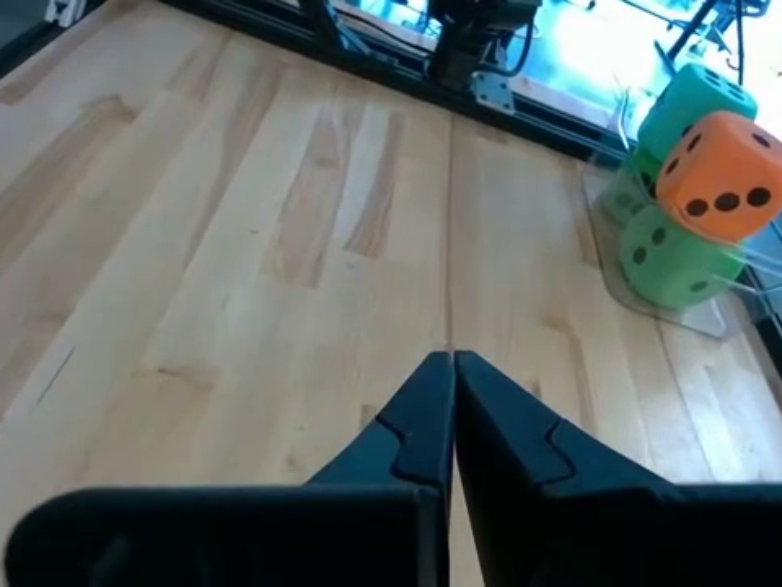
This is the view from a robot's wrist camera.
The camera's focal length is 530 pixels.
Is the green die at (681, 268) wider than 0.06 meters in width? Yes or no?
Yes
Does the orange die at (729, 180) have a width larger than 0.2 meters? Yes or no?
No
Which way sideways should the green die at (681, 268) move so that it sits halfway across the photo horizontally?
left
